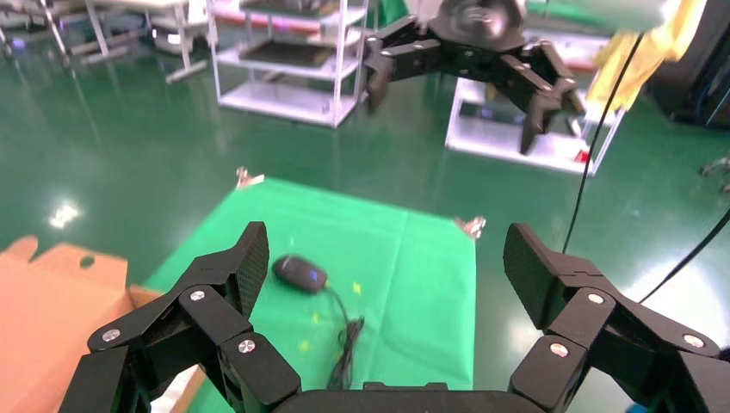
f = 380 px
Question: So how far away from us is pixel x=669, y=366 in this picture?
A) 0.353 m
B) 0.223 m
C) 0.141 m
D) 0.089 m
Answer: D) 0.089 m

Question: i need the depth for pixel x=227, y=239
A) 0.142 m
B) 0.441 m
C) 0.776 m
D) 0.250 m
Answer: C) 0.776 m

Question: What distance separates pixel x=240, y=223 from the camera?
A) 0.814 m
B) 2.887 m
C) 1.533 m
Answer: A) 0.814 m

Question: which one is more distant pixel x=91, y=391 or pixel x=541, y=277
A) pixel x=91, y=391
B) pixel x=541, y=277
Answer: B) pixel x=541, y=277

Question: How far is pixel x=642, y=379 from where the picture was taken?
A) 0.061 m
B) 0.097 m
Answer: B) 0.097 m

Question: What distance separates pixel x=234, y=266 from the camera?
A) 0.026 m
B) 0.122 m
C) 0.056 m
Answer: B) 0.122 m

